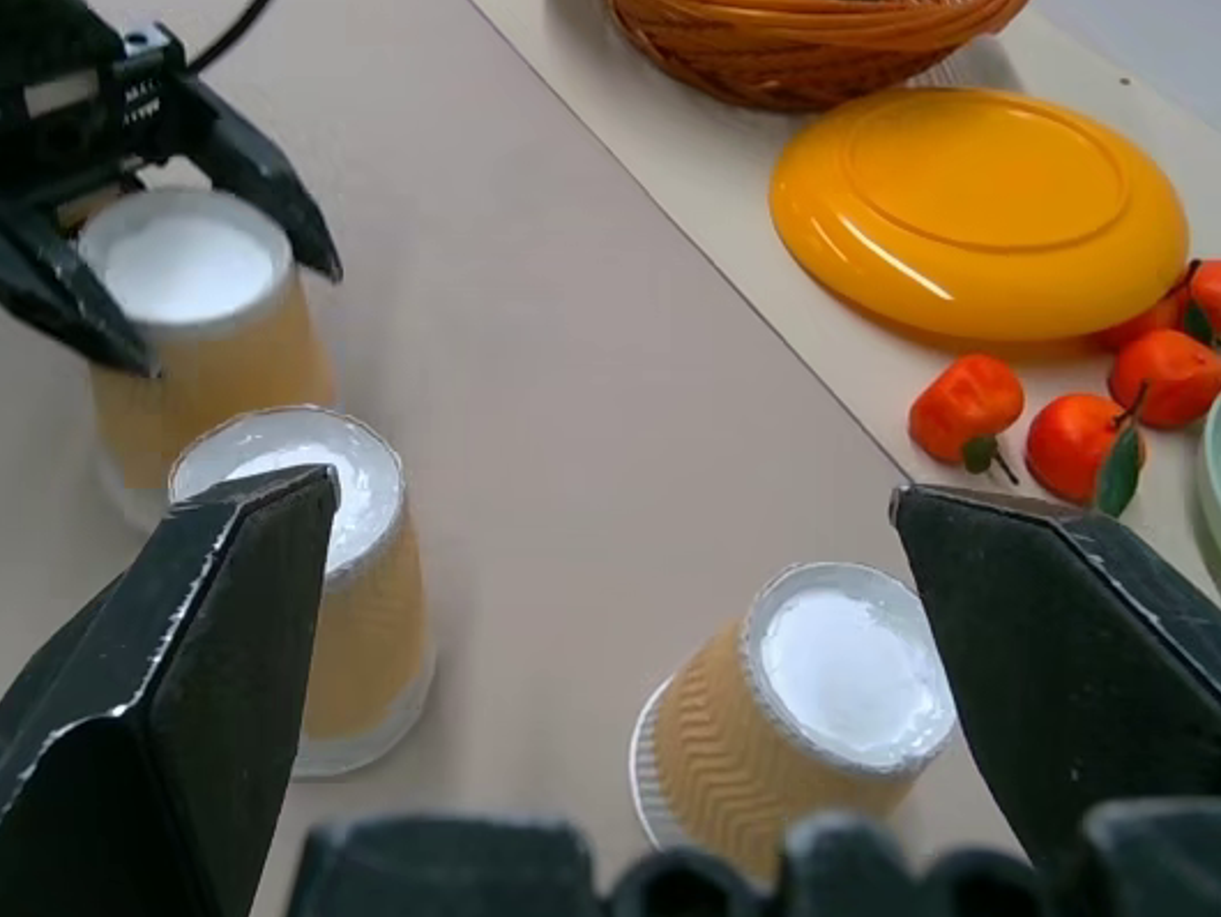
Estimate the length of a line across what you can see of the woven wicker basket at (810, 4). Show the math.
Real size ≈ 22.3 cm
Opposite edges: (609, 4), (1021, 4)
Apparent size = 1021 − 609 = 412 px
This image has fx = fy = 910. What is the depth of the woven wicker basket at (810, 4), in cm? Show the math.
Depth = focal length × real size / apparent size = 910 × 22.3 / 412 = 49.3 cm
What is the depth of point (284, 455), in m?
0.22
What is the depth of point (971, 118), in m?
0.46
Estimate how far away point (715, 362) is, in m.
0.39
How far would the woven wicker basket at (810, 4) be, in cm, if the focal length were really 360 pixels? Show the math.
Depth = focal length × real size / apparent size = 360 × 22.3 / 412 = 19.5 cm
